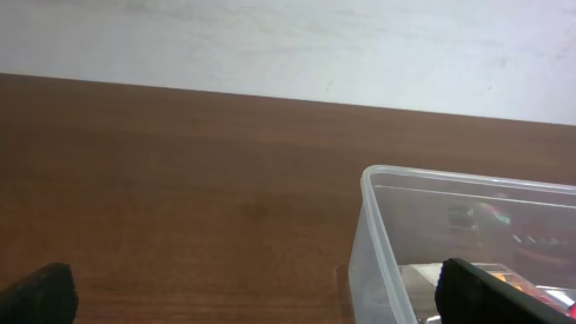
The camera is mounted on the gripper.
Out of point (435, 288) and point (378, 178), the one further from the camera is point (435, 288).
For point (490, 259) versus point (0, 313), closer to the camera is point (0, 313).
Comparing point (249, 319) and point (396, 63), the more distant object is point (396, 63).
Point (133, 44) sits 0.563 m from the camera.
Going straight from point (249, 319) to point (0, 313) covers 0.228 m.
